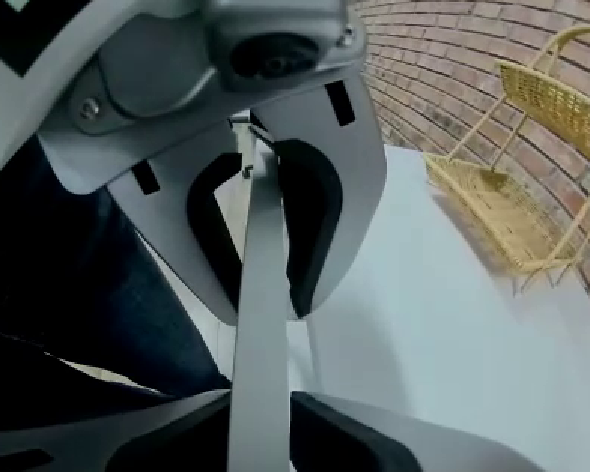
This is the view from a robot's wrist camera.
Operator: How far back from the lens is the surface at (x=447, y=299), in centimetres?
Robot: 20.7 centimetres
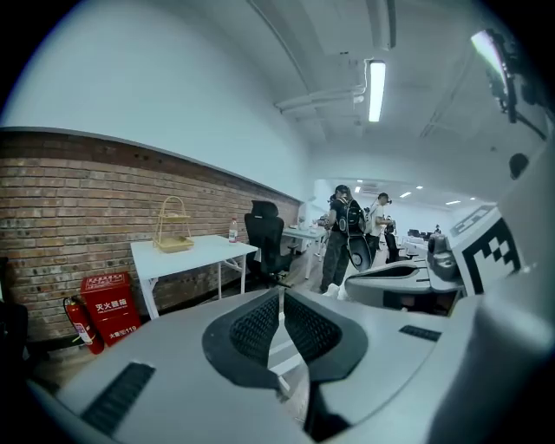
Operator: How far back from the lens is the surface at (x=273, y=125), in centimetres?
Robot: 170.7 centimetres
